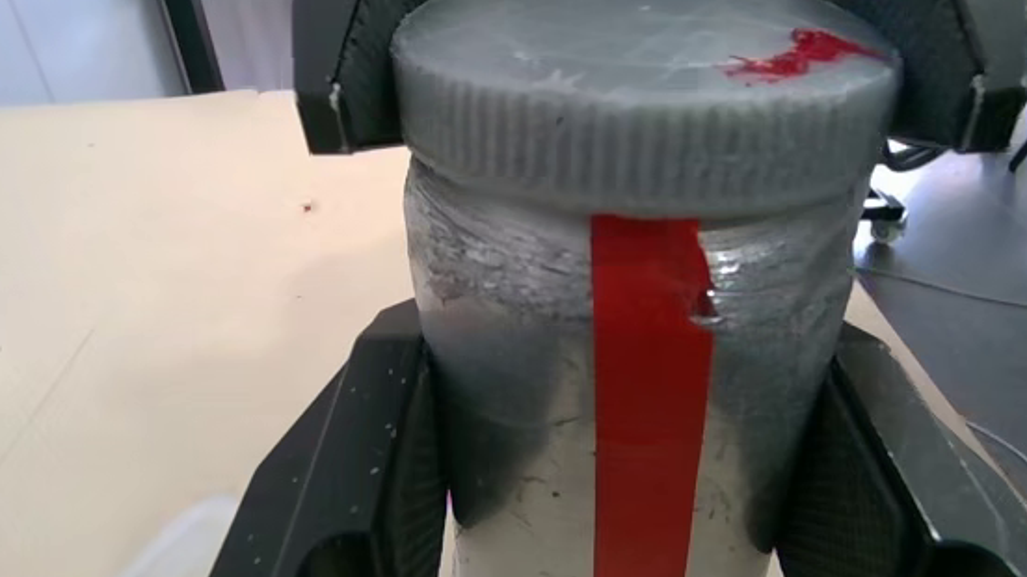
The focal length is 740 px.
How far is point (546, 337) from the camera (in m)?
0.063
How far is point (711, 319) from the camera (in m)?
0.061
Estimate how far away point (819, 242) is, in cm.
6.3
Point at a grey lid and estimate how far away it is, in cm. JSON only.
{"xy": [637, 90], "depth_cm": 5.6}
